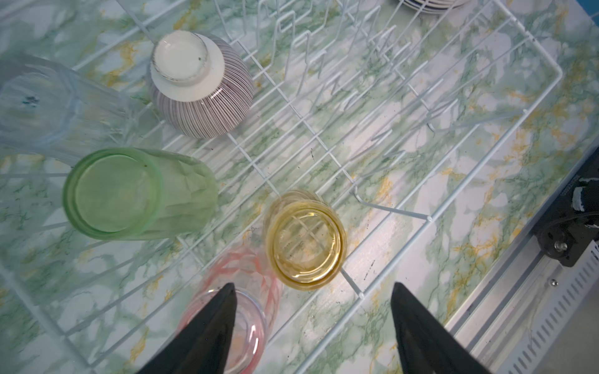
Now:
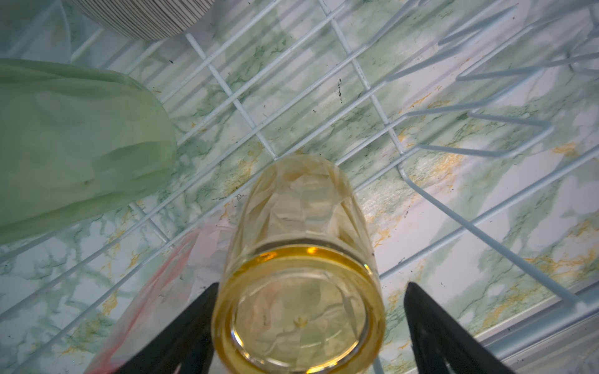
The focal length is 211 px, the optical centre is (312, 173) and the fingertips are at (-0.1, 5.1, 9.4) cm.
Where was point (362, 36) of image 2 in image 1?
[320, 126]
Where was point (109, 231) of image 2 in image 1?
[151, 273]
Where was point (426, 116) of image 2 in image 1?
[364, 162]
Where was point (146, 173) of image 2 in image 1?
[205, 207]
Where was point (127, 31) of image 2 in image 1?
[199, 135]
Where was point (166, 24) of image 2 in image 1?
[220, 129]
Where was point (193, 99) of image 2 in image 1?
[224, 169]
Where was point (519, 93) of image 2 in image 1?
[411, 144]
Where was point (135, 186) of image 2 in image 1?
[200, 214]
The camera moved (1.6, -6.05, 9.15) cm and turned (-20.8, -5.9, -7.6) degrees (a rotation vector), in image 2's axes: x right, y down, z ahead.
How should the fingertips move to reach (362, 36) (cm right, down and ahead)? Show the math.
Match in image 1: (320, 126)
Lens distortion: small
With the camera's turn undone = (320, 126) rotated by (20.8, 5.9, 7.6) degrees = (358, 37)
Disparity in x = 358 - 362 = -4 px, too small to triangulate
Depth ≈ 15.7 cm
Right of the camera ≈ 3.7 cm
Down from the camera ≈ -9.5 cm
From the fingertips = (right, down, depth) - fingertips = (3.7, -9.5, 15.7) - (-0.1, 5.1, 9.4) = (3.8, -14.6, 6.3) cm
Between the fingers? no
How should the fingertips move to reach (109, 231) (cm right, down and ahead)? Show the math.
Match in image 1: (151, 273)
Lens distortion: small
With the camera's turn undone = (151, 273) rotated by (20.8, 5.9, 7.6) degrees = (188, 169)
Disparity in x = 188 - 109 = 79 px
Pixels from centre = 188 - 312 = -124 px
Depth = (focal length × move right - pixels from centre × move ahead) / disparity = (211 × 1.6 - (-124) × 9.15) / 79 = (337.6 - (-1134.6)) / 79 = 1472.2 / 79 = 18.6 cm
Right of the camera ≈ -18.0 cm
Down from the camera ≈ 4.8 cm
From the fingertips = (right, down, depth) - fingertips = (-18.0, 4.8, 18.6) - (-0.1, 5.1, 9.4) = (-17.9, -0.3, 9.2) cm
Between the fingers? no
